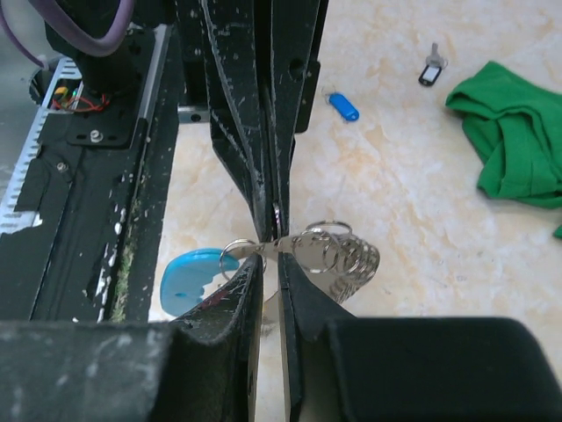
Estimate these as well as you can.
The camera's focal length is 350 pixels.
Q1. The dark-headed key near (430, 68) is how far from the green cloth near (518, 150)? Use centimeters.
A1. 18.3

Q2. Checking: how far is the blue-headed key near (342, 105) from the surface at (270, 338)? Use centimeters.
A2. 29.2

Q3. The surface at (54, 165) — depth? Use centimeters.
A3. 37.6

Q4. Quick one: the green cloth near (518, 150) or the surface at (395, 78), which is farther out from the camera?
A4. surface at (395, 78)

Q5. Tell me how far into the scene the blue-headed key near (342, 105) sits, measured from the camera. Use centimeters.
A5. 43.6

